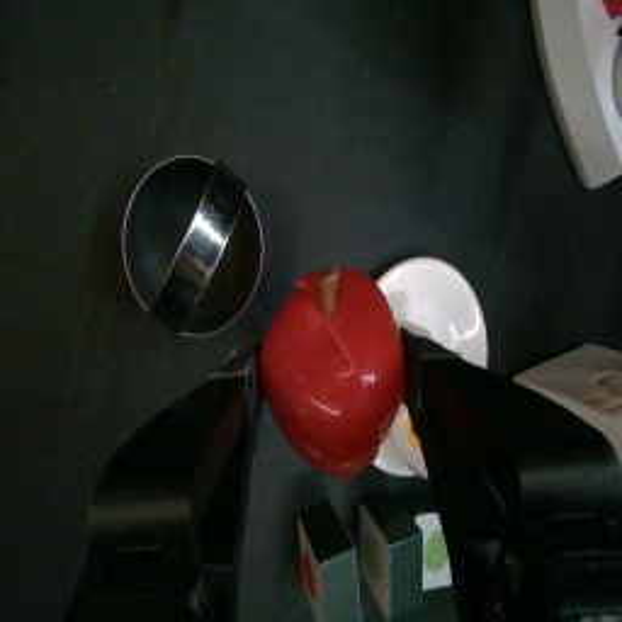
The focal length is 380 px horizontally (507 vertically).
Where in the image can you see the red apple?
(331, 363)

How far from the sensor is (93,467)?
0.713ft

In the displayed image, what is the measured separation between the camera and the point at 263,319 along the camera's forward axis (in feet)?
0.80

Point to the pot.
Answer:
[195,236]

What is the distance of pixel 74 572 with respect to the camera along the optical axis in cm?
21.8
